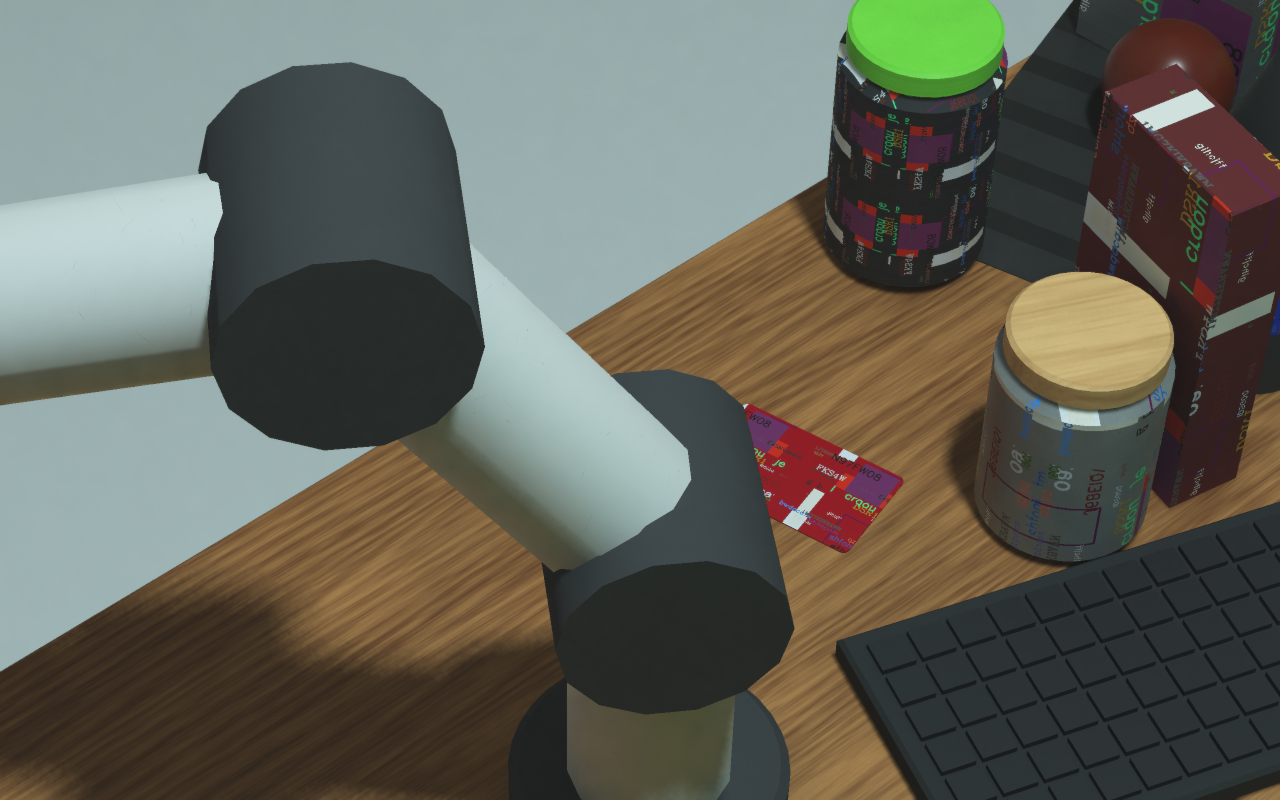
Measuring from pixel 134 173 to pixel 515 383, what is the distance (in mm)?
1730

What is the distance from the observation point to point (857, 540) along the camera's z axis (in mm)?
1375

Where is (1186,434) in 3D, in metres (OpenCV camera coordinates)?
(0.241, 0.015, 1.355)

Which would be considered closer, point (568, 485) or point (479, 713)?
point (568, 485)

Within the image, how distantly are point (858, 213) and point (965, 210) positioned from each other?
0.05 metres

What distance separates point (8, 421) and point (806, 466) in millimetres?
1247

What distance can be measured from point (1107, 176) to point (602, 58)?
152.7cm

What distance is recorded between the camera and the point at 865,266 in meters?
1.48

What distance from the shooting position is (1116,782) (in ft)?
4.15

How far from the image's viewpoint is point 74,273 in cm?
100.5

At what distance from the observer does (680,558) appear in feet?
3.56

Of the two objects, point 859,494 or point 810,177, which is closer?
point 859,494

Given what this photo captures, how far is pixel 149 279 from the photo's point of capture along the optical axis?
1.00 metres

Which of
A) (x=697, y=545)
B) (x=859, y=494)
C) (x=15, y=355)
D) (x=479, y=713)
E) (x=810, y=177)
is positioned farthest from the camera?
(x=810, y=177)

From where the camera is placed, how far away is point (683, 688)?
44.73 inches

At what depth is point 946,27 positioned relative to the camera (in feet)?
4.62

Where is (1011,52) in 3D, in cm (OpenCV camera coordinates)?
(34.4, -32.2, 284.3)
